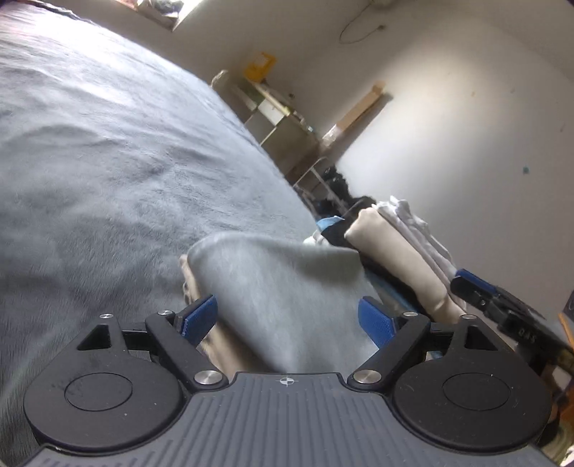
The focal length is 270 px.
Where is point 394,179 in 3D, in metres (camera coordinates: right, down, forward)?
(0.696, -0.383, 1.648)

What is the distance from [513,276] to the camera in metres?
1.162

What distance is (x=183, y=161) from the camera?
468mm

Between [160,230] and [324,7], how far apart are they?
2500mm

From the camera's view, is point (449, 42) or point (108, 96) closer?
point (108, 96)

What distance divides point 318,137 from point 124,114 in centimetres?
163.9

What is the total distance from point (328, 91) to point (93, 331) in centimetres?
231.8

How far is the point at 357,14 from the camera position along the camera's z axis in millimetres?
1882

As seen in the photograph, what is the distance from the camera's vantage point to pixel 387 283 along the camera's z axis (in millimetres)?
381

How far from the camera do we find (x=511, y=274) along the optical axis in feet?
3.852

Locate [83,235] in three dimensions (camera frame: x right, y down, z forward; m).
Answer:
(-0.196, -0.002, 0.205)

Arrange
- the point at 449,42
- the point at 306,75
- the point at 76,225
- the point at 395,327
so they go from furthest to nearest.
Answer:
1. the point at 306,75
2. the point at 449,42
3. the point at 76,225
4. the point at 395,327

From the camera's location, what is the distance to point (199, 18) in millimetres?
1400

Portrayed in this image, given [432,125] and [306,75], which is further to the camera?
[306,75]

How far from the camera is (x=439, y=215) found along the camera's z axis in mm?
1466

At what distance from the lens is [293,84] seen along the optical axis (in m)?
2.164

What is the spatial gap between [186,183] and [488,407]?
458 mm

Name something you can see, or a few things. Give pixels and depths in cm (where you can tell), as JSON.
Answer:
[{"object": "grey garment", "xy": [283, 287]}, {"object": "bed", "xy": [107, 161], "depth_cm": 30.2}]
